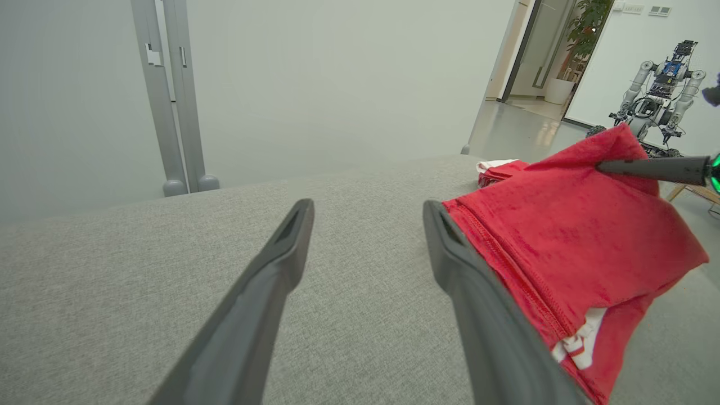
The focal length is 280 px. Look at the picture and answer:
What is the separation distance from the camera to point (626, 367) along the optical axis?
0.21 metres

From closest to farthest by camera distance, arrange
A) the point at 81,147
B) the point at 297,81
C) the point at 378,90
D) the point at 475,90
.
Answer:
the point at 81,147 → the point at 297,81 → the point at 378,90 → the point at 475,90

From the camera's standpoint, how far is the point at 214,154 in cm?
62.1

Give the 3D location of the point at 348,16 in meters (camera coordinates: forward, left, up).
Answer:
(0.633, 0.025, 0.414)

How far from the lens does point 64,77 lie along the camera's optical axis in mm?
424

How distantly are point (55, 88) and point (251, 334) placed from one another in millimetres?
634

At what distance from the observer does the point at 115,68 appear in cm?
45.6

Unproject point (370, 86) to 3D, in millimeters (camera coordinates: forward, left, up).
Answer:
(756, -31, 296)

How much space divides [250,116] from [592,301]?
653 mm

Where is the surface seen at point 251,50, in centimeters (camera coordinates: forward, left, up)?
(55.9, 22.2, 29.5)

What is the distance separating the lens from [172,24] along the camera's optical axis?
0.47 metres

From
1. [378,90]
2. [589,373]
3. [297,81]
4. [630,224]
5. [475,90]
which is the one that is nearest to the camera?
[589,373]

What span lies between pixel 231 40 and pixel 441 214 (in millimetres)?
602

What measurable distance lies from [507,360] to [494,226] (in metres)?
0.21

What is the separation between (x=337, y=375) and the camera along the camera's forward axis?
17.0cm

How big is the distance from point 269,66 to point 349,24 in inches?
8.58

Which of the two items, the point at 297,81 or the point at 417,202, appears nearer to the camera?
the point at 417,202

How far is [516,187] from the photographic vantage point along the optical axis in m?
0.27

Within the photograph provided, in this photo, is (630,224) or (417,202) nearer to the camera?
(630,224)

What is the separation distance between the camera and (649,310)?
275 mm

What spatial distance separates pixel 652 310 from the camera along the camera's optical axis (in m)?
0.28

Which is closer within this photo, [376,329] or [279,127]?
[376,329]
